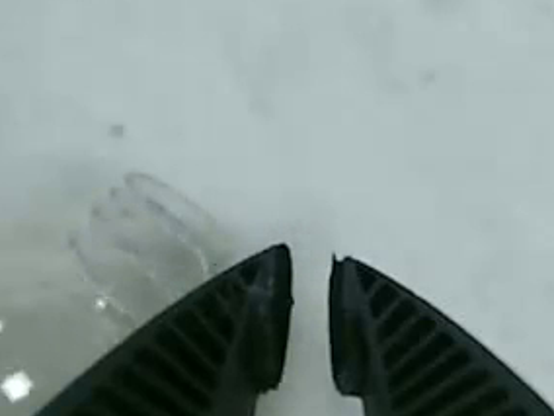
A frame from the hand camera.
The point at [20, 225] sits 14.9 cm from the camera.
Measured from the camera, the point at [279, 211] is 14.5 cm away.
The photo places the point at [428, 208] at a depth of 14.3 cm.
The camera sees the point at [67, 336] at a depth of 14.9 cm.
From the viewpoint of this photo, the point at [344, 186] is 14.4 cm away.
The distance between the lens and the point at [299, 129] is 14.4 cm.
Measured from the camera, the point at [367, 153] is 14.3 cm away.
